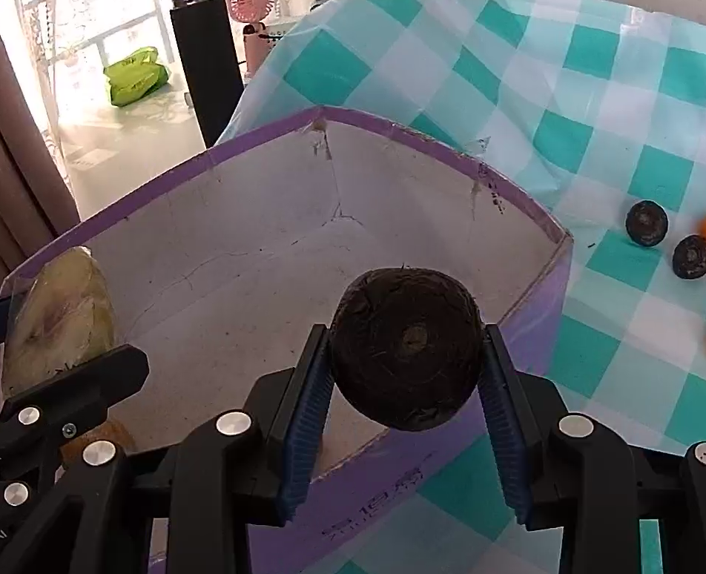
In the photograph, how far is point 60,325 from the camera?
0.138 metres

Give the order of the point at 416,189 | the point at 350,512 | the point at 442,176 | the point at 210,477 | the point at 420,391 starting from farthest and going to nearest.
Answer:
the point at 416,189, the point at 442,176, the point at 350,512, the point at 420,391, the point at 210,477

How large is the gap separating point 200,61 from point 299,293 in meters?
0.286

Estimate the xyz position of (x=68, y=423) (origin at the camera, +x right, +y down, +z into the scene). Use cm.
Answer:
(-8.5, 4.3, 11.3)

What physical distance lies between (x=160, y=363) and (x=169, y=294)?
0.062 meters

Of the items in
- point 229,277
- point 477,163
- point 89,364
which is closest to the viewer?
point 89,364

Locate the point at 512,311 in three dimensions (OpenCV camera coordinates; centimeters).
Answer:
(6.6, 1.1, 18.2)

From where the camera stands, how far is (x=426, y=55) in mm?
371

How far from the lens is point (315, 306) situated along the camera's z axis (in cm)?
36.8

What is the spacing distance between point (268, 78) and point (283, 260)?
161mm

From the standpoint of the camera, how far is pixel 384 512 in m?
0.241

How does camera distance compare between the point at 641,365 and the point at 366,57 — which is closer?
the point at 641,365

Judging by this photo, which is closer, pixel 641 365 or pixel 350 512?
pixel 350 512

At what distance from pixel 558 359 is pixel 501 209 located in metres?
0.118

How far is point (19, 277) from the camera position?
0.279 metres

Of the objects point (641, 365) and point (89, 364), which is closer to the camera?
point (89, 364)

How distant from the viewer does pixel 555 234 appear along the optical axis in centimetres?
21.5

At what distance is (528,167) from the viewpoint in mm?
413

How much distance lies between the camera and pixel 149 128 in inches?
26.19

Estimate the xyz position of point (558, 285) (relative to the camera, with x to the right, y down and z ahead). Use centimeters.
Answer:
(10.2, 0.1, 21.2)

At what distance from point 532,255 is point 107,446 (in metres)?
0.236

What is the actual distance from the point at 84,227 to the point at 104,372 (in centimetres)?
22.2

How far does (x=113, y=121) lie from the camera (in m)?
0.724
